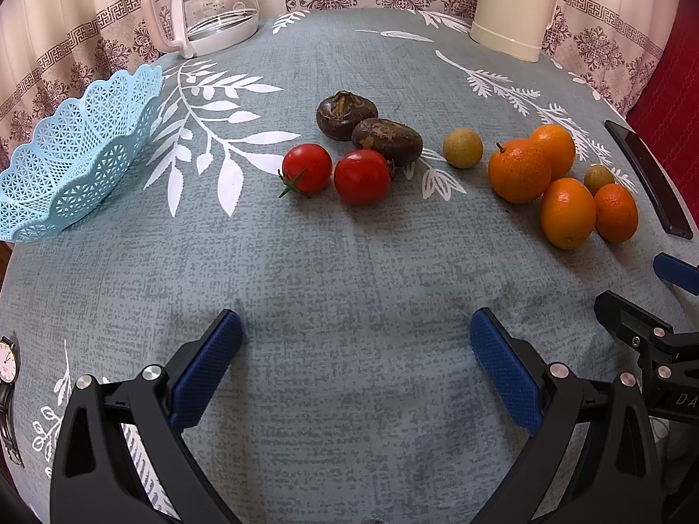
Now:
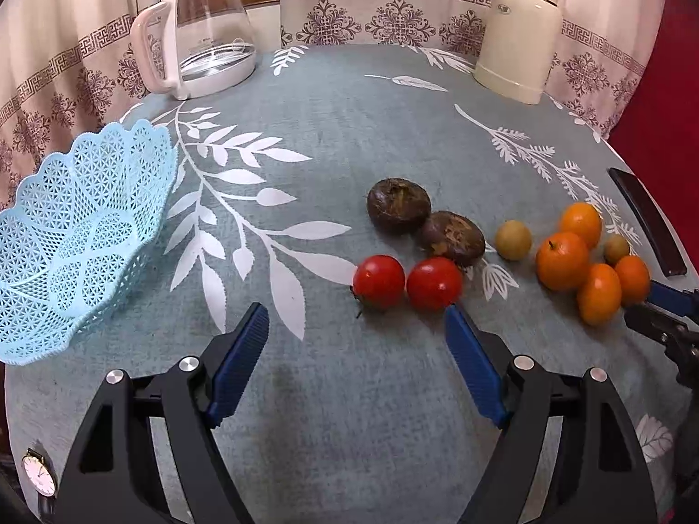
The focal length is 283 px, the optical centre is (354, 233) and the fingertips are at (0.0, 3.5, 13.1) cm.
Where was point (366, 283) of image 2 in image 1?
[289, 164]
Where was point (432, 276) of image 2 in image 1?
[355, 165]
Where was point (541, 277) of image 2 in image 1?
[494, 185]
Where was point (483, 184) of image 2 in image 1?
[446, 108]
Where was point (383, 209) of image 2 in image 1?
[326, 114]
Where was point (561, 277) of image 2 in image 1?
[513, 181]
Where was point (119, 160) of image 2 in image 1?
[123, 100]
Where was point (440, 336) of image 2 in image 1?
[361, 224]
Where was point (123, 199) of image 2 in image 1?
[123, 131]
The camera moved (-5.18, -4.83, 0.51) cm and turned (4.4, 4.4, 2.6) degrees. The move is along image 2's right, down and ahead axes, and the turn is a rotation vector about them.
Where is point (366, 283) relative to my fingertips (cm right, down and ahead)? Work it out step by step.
Match in image 1: (289, 164)
Lens distortion: small
Corrected for the turn = (289, 164) rotated by (-4.4, -4.4, -2.6) degrees = (264, 189)
Disparity in x = 264 − 366 = -102 px
Pixels from centre = 264 − 354 = -90 px
Depth = (focal length × move right − pixels from centre × move ahead) ÷ disparity = (283 × (-5.18) − (-90) × 0.51) ÷ (-102) = (-1465.94 − (-45.9)) ÷ (-102) = -1420.04 ÷ (-102) = 13.9 cm
Right of the camera = (x − centre x) × depth ÷ focal length = (366 − 354) × 13.9 ÷ 283 = 0.6 cm
Down from the camera = (y − centre y) × depth ÷ focal length = (283 − 233) × 13.9 ÷ 283 = 2.5 cm
Offset = (right, down, depth) − fingertips = (0.6, 2.5, 13.9) − (0.0, 3.5, 13.1) = (0.6, -1.0, 0.8) cm
Between the fingers? maybe
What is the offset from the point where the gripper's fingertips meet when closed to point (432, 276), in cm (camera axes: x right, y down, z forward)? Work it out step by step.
Match in image 1: (355, 165)
Lens distortion: small
Corrected for the turn = (355, 165) rotated by (-4.4, -4.4, -2.6) degrees = (331, 188)
Disparity in x = 331 − 432 = -101 px
Pixels from centre = 331 − 354 = -23 px
Depth = (focal length × move right − pixels from centre × move ahead) ÷ disparity = (283 × (-5.18) − (-23) × 0.51) ÷ (-101) = (-1465.94 − (-11.73)) ÷ (-101) = -1454.21 ÷ (-101) = 14.4 cm
Right of the camera = (x − centre x) × depth ÷ focal length = (432 − 354) × 14.4 ÷ 283 = 4.0 cm
Down from the camera = (y − centre y) × depth ÷ focal length = (276 − 233) × 14.4 ÷ 283 = 2.2 cm
Offset = (right, down, depth) − fingertips = (4.0, 2.2, 14.4) − (0.0, 3.5, 13.1) = (4.0, -1.3, 1.3) cm
Between the fingers? no
